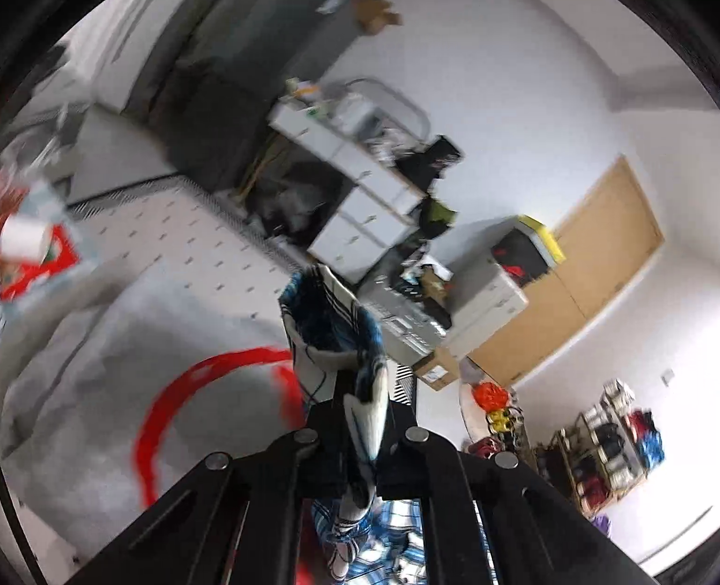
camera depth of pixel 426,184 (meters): 1.39
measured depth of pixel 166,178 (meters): 1.31
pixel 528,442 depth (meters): 1.60
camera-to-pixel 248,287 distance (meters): 1.23
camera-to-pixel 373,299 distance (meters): 1.39
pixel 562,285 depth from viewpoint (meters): 1.74
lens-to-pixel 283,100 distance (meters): 1.22
